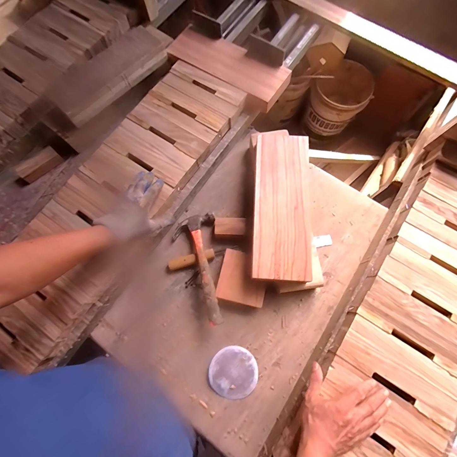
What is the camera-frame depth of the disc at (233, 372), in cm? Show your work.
Opposite edges: (233, 345), (233, 399)
Actual size parallel to the image plane ~ 13.3 cm
Size in the image = 399 - 345 = 54 px
Focal length ~ 250 px
Depth = focal length * actual size / size in the image = 250 * 13.3 / 54 = 61.6 cm
